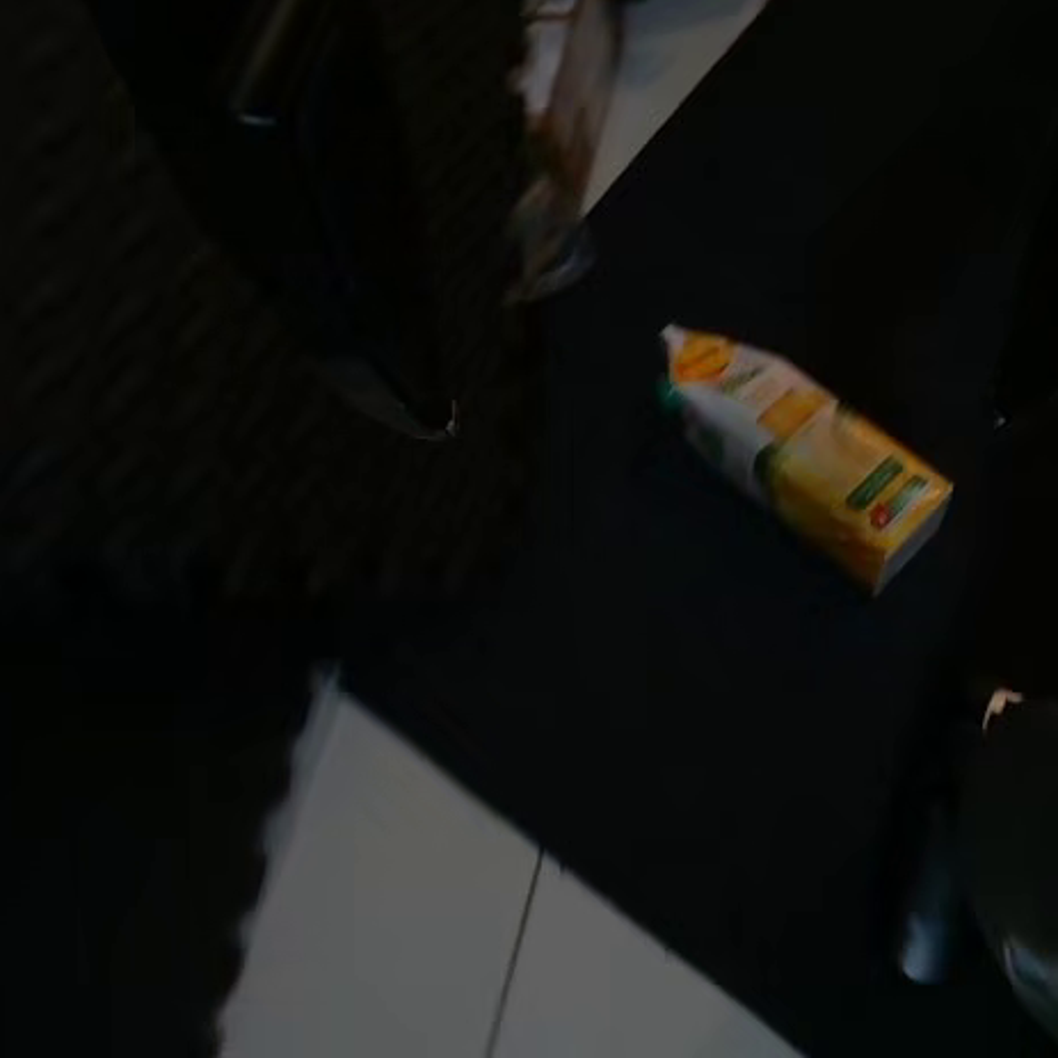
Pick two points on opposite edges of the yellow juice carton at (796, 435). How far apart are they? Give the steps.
Real span: about 8.5 cm
Endpoints: (750, 493), (828, 395)
Span in the image = sqrt((828 - 750)^2 + (493 - 395)^2) = 125 px
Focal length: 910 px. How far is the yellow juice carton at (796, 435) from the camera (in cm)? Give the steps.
Distance = focal length * real span / span in the image = 910 * 8.5 / 125 = 61.9 cm
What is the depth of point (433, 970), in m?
0.567
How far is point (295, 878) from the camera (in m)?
0.597
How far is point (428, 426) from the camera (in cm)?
10.6
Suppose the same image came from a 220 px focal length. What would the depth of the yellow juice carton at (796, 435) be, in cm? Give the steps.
Distance = focal length * real span / span in the image = 220 * 8.5 / 125 = 15.0 cm
